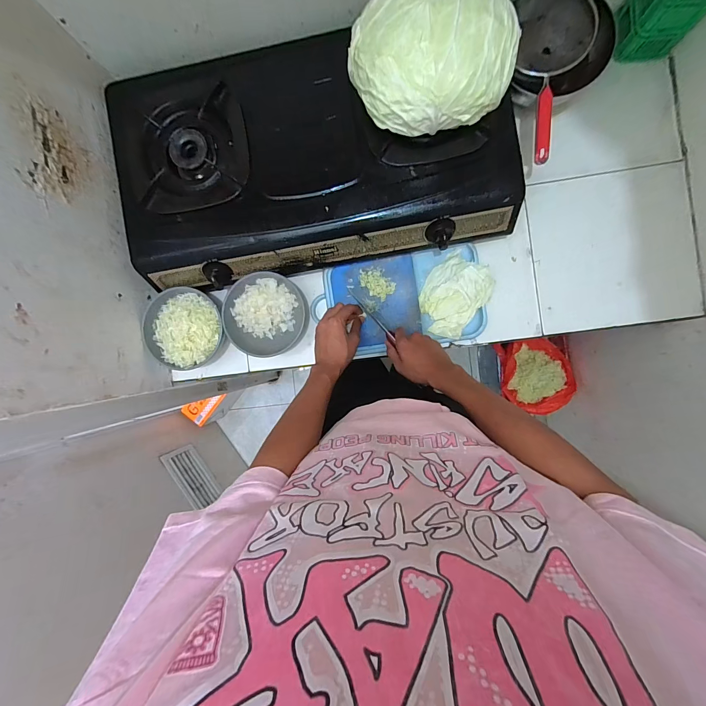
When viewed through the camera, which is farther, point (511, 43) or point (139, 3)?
point (139, 3)

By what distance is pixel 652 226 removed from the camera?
0.74m

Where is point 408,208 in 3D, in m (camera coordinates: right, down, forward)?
(0.095, -0.249, 0.586)

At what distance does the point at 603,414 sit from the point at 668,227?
1.729 feet

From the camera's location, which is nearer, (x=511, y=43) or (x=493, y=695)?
(x=493, y=695)

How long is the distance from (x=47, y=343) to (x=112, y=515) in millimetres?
653

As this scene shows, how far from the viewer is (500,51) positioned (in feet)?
1.48

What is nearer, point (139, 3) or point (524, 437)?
point (524, 437)

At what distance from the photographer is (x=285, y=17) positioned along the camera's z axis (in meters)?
0.61

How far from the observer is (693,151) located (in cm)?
65.1

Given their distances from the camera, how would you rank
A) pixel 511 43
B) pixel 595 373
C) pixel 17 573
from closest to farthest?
1. pixel 511 43
2. pixel 17 573
3. pixel 595 373

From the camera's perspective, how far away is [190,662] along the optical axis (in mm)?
190

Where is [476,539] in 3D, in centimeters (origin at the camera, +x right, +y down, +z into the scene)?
(9.9, 15.0, 27.4)

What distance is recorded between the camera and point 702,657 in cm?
18.8

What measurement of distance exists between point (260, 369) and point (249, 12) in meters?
0.66

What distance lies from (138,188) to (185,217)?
0.10 meters

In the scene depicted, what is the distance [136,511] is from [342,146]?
3.550ft

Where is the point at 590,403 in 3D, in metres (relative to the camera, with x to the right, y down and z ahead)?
(0.725, 0.155, 1.037)

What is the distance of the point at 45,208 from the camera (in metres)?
0.50

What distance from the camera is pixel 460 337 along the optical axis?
0.67 m

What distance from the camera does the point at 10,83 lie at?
0.47 metres

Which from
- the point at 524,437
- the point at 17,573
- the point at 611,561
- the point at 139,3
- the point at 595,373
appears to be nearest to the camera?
the point at 611,561

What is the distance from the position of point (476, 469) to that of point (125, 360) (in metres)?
0.61
